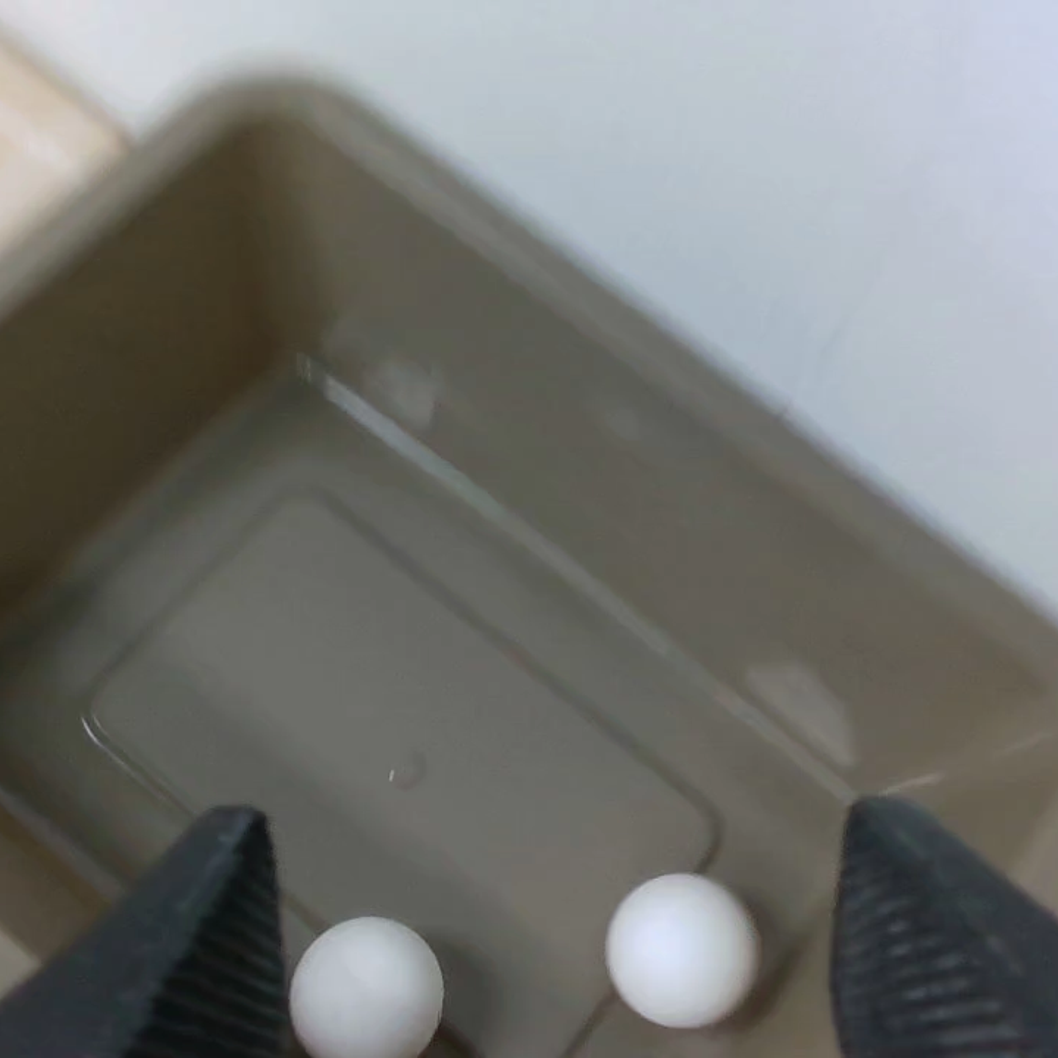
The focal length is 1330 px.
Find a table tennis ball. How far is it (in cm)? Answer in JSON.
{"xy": [681, 935], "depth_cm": 34.1}
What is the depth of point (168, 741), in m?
0.378
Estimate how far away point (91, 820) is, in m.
0.367
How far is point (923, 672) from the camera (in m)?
0.353
